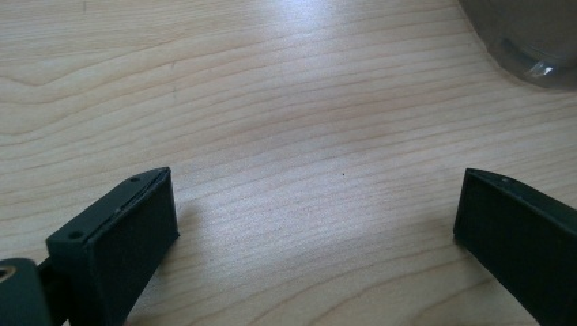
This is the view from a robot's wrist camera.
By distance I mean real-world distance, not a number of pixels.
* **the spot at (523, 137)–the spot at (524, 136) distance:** 0.1 cm.
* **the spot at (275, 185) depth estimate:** 10.5 cm.
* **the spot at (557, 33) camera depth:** 11.9 cm.
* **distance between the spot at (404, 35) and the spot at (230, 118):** 9.1 cm.
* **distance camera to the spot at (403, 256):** 9.4 cm.
